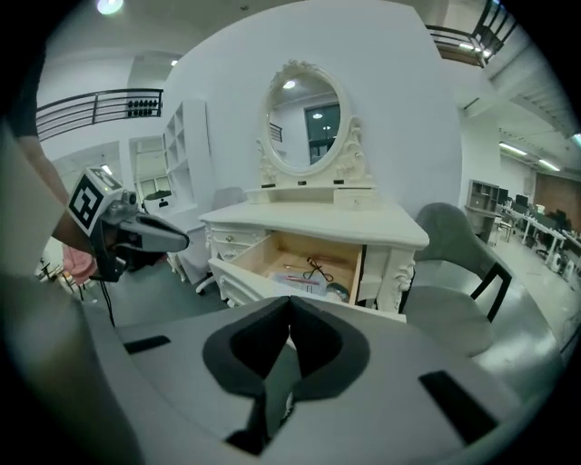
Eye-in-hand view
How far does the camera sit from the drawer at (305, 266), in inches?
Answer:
16.7 in.
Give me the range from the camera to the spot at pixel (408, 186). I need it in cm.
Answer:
51.5 cm.
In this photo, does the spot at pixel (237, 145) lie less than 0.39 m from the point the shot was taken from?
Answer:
No.
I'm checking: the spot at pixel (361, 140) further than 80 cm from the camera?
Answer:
No.
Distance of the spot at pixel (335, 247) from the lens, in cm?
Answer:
43.3 cm.
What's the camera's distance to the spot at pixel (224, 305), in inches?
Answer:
39.1 in.
